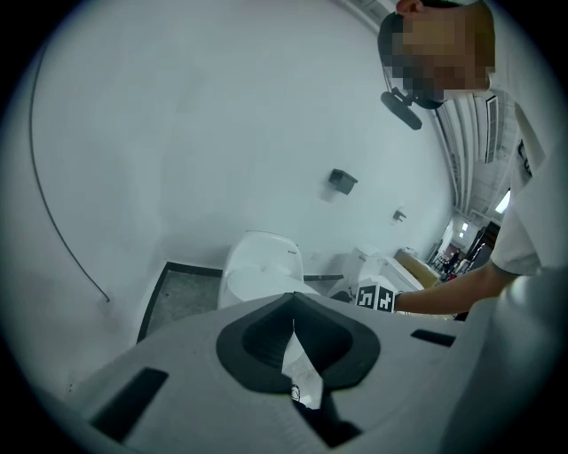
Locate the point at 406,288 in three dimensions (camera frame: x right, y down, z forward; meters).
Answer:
(1.437, 0.760, 1.244)

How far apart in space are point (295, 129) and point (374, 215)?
1.128 meters

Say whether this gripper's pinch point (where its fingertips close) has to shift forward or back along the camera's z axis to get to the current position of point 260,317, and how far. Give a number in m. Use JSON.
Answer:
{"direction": "back", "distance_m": 0.039}

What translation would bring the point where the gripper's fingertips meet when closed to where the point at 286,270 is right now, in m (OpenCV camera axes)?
(-0.022, 0.183, 0.602)

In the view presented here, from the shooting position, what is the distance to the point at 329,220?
1094mm

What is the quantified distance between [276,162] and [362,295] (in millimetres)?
771

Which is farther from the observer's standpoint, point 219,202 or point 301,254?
point 301,254

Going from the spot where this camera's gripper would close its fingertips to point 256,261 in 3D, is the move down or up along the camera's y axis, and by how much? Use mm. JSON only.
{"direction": "down", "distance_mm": 124}

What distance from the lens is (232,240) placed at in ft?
2.972

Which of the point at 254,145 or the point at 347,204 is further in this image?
the point at 347,204

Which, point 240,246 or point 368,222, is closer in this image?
point 240,246

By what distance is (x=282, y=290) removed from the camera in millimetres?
607

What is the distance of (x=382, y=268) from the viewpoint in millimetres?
1579

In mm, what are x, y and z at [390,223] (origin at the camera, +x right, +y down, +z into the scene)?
(1281, -38, 1445)

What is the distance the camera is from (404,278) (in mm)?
1297

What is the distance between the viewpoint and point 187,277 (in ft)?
2.875

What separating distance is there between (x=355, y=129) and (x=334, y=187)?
0.466 meters

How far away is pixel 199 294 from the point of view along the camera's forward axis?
80.4cm

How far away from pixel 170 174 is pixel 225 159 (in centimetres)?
33.4

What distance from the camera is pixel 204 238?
83.3 centimetres

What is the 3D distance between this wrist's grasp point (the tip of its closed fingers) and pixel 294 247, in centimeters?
61.1

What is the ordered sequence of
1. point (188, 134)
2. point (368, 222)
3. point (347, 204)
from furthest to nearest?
point (368, 222), point (347, 204), point (188, 134)

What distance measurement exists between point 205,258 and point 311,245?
0.868m

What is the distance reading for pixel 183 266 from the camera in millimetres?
866

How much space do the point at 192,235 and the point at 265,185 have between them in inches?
23.64

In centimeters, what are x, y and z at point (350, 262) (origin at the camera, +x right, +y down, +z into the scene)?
(56.7, 33.4, 115.4)

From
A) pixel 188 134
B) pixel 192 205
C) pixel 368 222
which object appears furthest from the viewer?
pixel 368 222
